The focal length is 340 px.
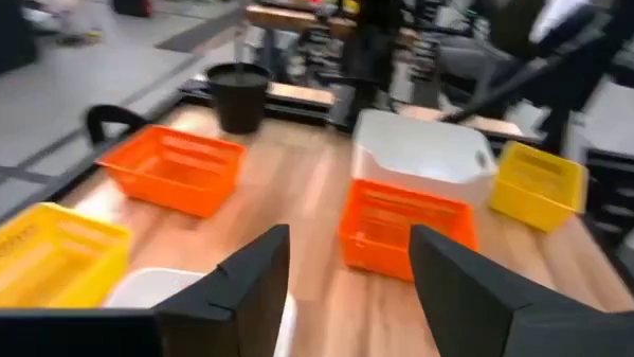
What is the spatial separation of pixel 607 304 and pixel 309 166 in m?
0.429

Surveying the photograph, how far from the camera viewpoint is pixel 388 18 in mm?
460

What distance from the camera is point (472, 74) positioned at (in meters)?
1.317

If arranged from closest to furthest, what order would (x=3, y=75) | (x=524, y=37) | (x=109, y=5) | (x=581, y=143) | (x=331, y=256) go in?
1. (x=331, y=256)
2. (x=581, y=143)
3. (x=524, y=37)
4. (x=3, y=75)
5. (x=109, y=5)

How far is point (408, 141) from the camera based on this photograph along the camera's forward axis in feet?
1.848

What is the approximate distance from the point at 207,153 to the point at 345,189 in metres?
0.211

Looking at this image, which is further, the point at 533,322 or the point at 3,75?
the point at 3,75

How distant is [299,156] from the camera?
587 mm

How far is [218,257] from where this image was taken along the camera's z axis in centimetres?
39.7

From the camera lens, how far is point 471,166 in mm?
518

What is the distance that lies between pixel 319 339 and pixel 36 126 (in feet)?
8.212

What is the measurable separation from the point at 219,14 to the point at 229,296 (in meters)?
5.045

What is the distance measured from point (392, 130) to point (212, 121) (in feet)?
1.106

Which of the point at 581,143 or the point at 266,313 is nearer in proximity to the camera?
the point at 266,313

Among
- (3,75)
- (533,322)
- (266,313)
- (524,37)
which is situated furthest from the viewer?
(3,75)

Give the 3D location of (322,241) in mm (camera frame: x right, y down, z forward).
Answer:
(7, 79, 434)

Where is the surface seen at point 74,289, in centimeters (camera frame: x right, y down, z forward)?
(-20.9, 9.6, 29.6)

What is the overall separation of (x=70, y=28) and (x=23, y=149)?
7.649 ft

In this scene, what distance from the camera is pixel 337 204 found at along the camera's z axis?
49.4cm

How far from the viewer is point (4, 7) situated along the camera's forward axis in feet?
8.365

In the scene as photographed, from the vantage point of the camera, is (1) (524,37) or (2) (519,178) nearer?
(2) (519,178)

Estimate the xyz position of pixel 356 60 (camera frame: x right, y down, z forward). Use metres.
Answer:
(0.058, -0.174, 0.509)

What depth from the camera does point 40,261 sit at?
1.162 feet
